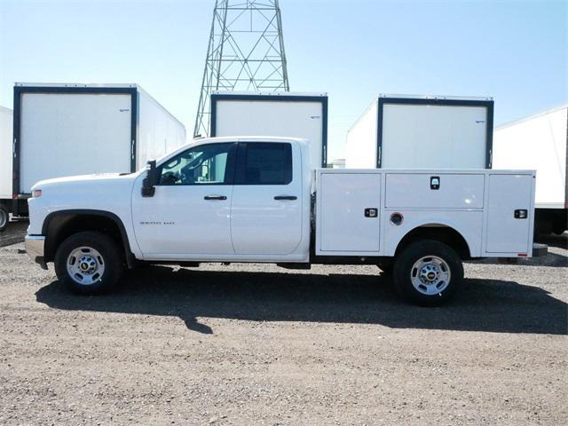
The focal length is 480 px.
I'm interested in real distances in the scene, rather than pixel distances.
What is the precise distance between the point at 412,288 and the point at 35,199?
4.86 metres

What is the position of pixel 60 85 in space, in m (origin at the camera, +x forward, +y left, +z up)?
(10.37, 4.80, 2.74)

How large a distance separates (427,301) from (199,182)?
3.16 meters

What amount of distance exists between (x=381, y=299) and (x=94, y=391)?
3.81m

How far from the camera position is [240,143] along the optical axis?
616 cm

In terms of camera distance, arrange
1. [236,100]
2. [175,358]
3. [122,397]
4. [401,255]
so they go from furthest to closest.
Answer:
[236,100] > [401,255] > [175,358] > [122,397]

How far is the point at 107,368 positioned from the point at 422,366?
2.58 meters

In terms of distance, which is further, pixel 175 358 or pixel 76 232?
pixel 76 232

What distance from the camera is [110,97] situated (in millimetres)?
10398

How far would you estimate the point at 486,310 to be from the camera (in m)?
5.82

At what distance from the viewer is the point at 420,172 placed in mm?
5809

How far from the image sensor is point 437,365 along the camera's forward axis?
4070 mm

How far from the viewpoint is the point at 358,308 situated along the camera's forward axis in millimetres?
5797

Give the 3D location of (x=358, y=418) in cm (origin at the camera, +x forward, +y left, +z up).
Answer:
(316, -49, -135)

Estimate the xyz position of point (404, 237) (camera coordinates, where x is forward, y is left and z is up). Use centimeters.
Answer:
(602, -150, -30)

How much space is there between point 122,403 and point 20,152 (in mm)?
8937

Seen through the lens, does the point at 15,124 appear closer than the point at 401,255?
No

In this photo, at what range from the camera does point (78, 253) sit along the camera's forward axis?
241 inches

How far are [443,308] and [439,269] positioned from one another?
0.47m

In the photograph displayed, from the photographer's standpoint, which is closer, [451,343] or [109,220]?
[451,343]

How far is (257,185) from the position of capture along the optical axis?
5953 mm

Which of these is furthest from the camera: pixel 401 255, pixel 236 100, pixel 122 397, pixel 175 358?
pixel 236 100

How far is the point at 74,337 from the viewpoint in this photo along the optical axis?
459 centimetres
